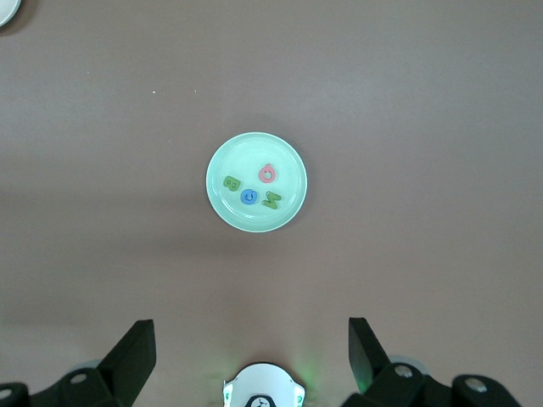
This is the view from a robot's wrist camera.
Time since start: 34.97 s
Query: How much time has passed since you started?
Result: It has been 34.97 s since I started.
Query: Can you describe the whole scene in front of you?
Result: I'm looking at a plain greyish-brown surface with a round mint green plate on it, holding a few small coloured letter shapes. Black gripper fingers show at the lower left and lower right, with a white rounded device between them at the bottom edge. Part of another pale object peeks in at the top left corner.
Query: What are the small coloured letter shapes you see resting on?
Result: On the round plate
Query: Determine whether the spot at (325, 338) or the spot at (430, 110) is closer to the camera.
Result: The spot at (430, 110).
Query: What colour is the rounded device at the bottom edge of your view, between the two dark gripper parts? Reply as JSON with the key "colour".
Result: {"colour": "white"}
